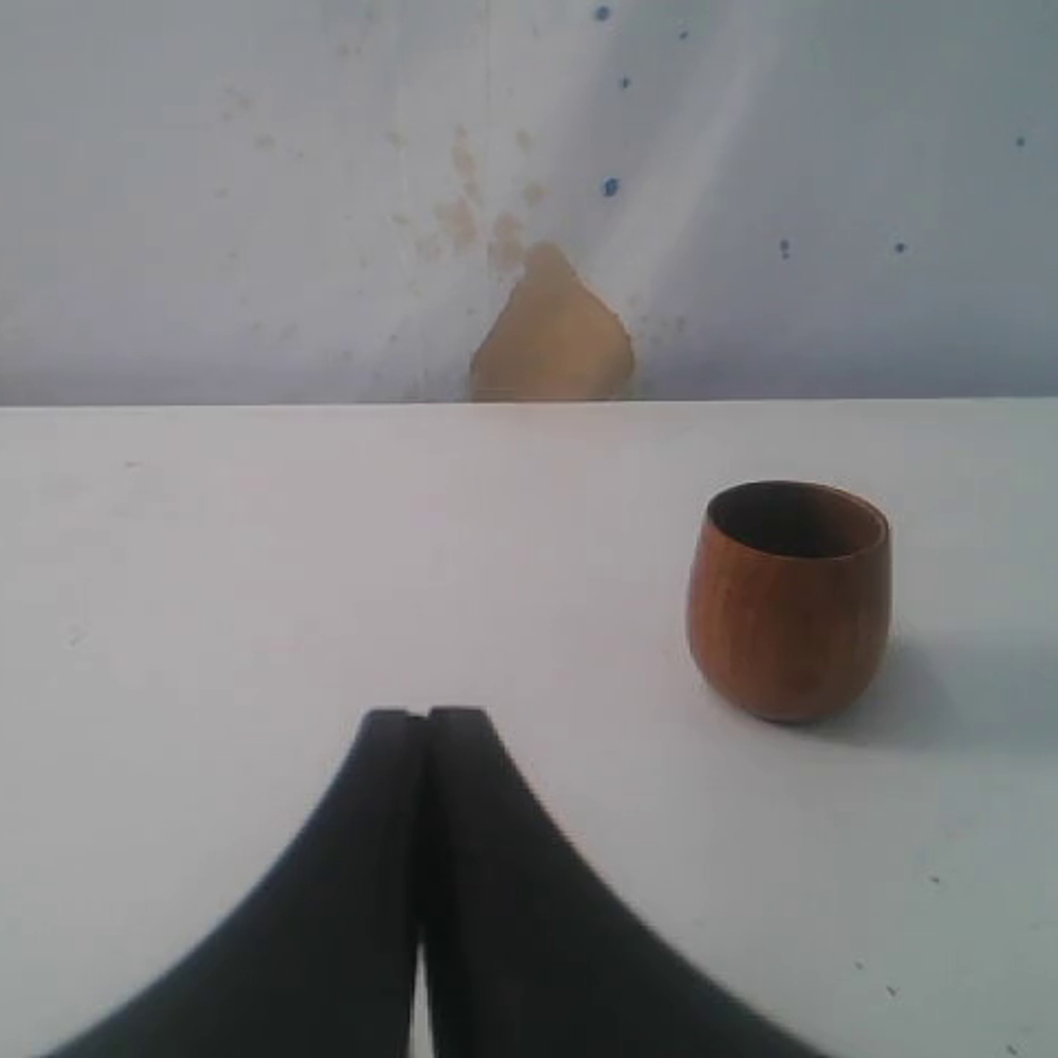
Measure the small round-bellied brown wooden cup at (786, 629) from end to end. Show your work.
Real span ≈ 9.3 cm
Opposite edges: (776, 721), (802, 484)
Apparent span = √((802 − 776)² + (721 − 484)²) = 238 px
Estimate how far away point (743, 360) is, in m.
0.76
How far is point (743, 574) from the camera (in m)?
0.38
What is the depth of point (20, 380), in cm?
78.0
